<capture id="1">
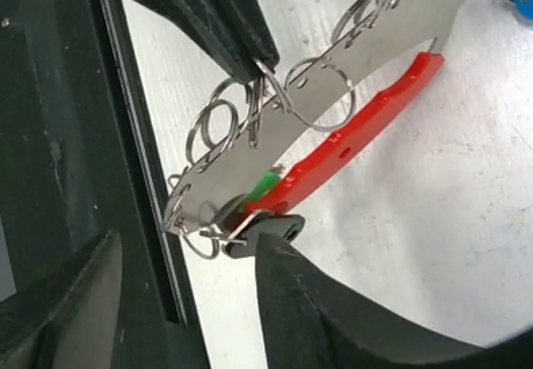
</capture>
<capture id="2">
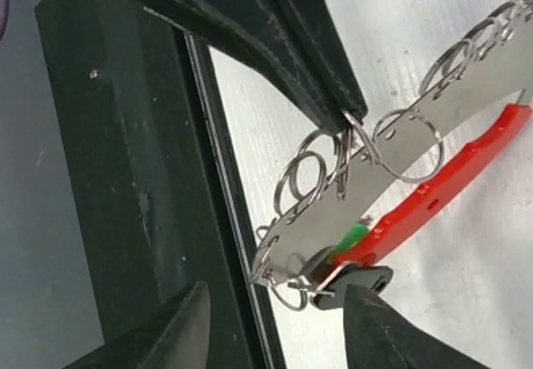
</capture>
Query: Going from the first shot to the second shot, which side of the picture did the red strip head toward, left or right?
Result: Right
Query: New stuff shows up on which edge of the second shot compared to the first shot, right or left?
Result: Left
